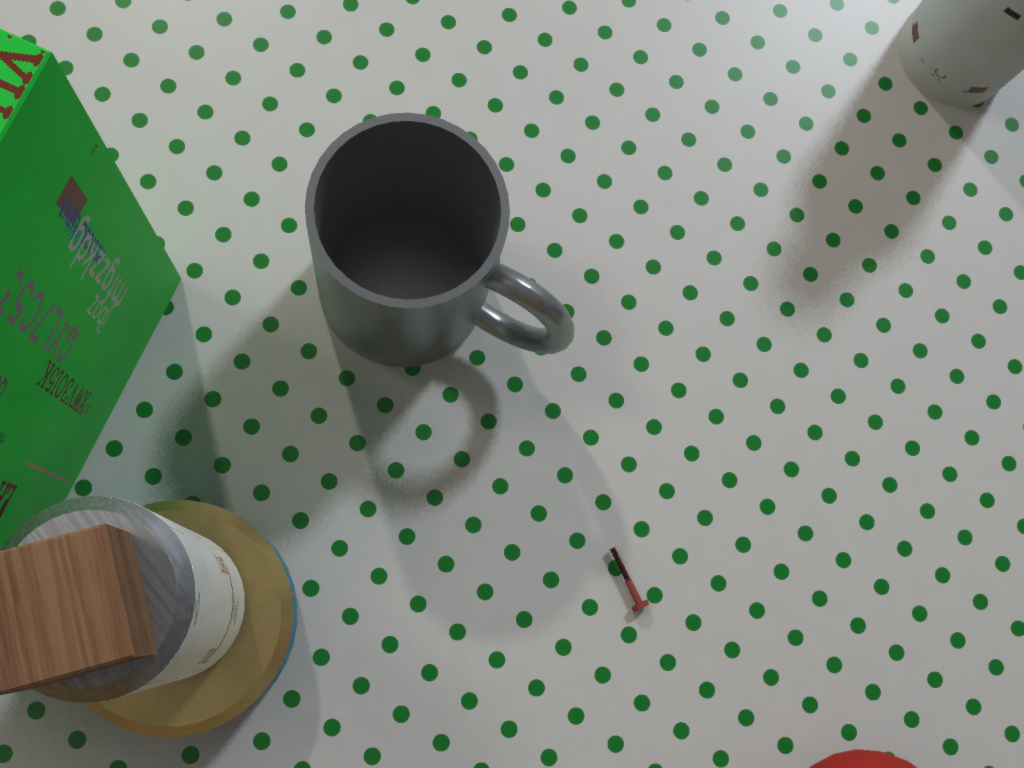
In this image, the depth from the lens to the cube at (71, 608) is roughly 0.290m.
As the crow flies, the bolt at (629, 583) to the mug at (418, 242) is 0.164m.
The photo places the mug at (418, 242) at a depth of 0.520m.
